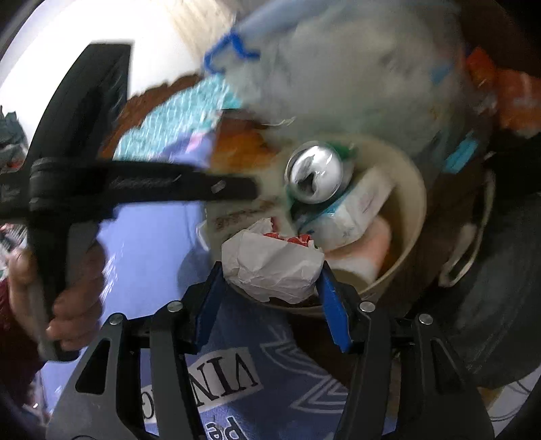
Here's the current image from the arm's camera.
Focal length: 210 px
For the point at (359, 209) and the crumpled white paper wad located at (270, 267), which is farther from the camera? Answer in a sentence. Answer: The point at (359, 209) is further away.
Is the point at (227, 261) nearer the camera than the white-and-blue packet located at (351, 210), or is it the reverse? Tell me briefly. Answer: The point at (227, 261), I think.
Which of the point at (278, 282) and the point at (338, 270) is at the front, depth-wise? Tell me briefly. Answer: Going with the point at (278, 282).
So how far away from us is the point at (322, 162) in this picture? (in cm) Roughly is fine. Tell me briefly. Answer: Depth: 17 cm.
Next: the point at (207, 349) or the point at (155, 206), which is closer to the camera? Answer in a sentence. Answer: That's the point at (207, 349).
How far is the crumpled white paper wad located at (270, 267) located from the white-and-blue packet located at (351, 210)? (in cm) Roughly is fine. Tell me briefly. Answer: Approximately 8 cm.
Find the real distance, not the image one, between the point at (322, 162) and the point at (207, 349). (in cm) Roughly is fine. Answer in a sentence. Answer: It comes to 17 cm.
